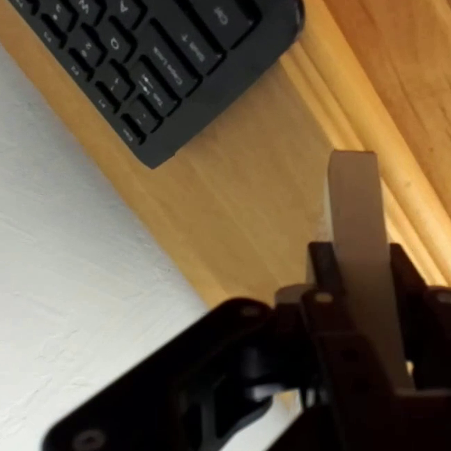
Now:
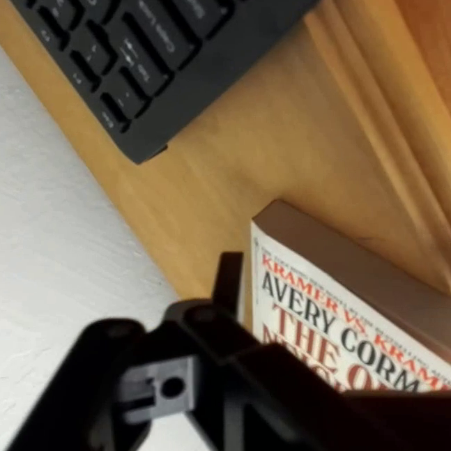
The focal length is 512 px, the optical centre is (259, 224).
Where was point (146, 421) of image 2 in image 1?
on the gripper
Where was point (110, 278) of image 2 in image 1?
[126, 267]
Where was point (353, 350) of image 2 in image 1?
hidden
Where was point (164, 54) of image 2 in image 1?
[174, 85]
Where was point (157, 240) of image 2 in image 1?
[167, 231]
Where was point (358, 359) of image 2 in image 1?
hidden
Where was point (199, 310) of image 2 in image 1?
on the gripper
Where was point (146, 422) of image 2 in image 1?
on the gripper
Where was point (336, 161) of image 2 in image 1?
[310, 160]
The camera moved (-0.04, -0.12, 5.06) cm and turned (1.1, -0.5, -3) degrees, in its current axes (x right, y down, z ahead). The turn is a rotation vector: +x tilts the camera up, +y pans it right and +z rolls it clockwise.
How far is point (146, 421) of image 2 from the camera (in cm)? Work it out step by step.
Match in image 1: it moves with the camera, so can't triangulate
Depth: about 11.7 cm
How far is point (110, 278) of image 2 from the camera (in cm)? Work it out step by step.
Match in image 1: (126, 267)
Lens distortion: small
Without the rotation = (126, 267) rotated by (-1.1, 0.5, 3) degrees = (128, 270)
Disparity in x = 128 - 110 = 18 px
Pixels from centre = 128 - 259 = -131 px
Depth = (focal length * move right - pixels from centre * move ahead) / disparity = (512 * (-0.04) - (-131) * 5.06) / 18 = (-20.48 - (-662.86)) / 18 = 642.38 / 18 = 35.7 cm
